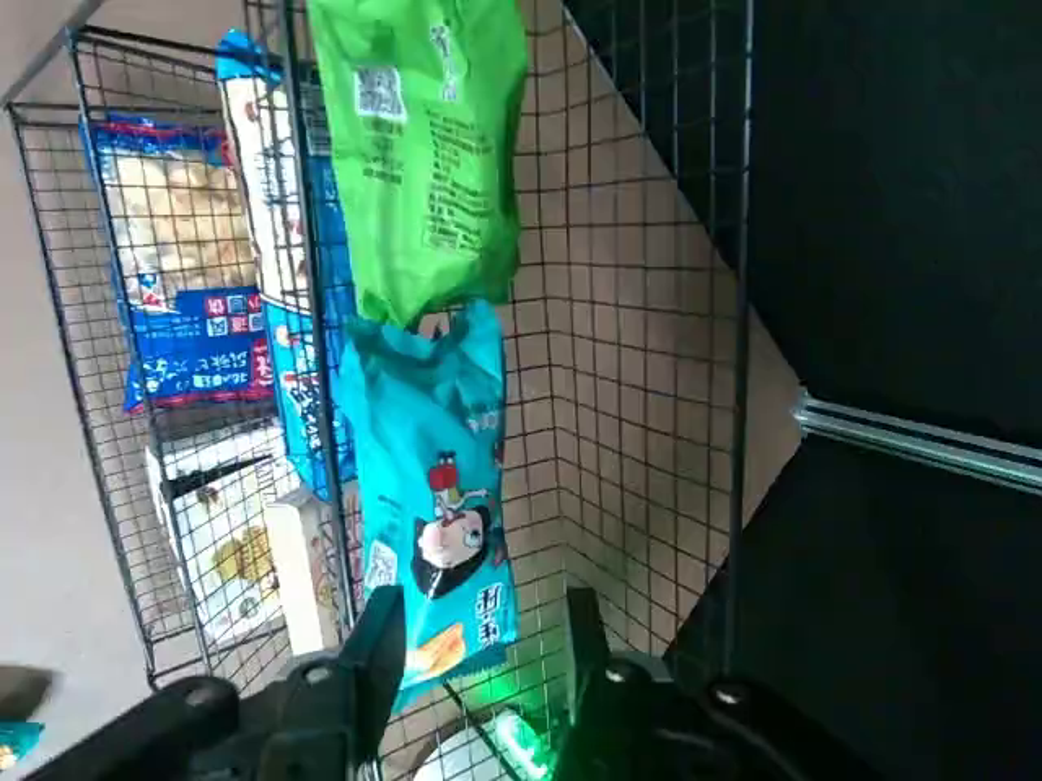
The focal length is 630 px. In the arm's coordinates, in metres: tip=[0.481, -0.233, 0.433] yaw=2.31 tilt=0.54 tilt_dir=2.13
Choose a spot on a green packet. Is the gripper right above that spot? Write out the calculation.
Green packet: at (420, 77)
Spot straight below the gripper: (433, 558)
Offset right in the picture ≈ -0.004 m
Offset up in the picture ≈ 0.128 m
Picture right, in the arm's axes = (cos(yaw), sin(yaw)) = (cos(2.31), sin(2.31)) = (-0.674, 0.739)
Picture up, in the arm's axes = (-sin(yaw), cos(yaw)) = (-0.739, -0.674)
Move = offset right * picture right + offset up * picture up = -0.004 * (-0.674, 0.739) + 0.128 * (-0.739, -0.674) = (-0.092, -0.089) m
New position = tip + move = (0.481, -0.233) + (-0.092, -0.089) = (0.389, -0.322) m
Length of the move = sqrt((-0.092)^2 + (-0.089)^2) = 0.128 m
Lined up (within 0.02 m)? 0.128 >= 0.02, so no
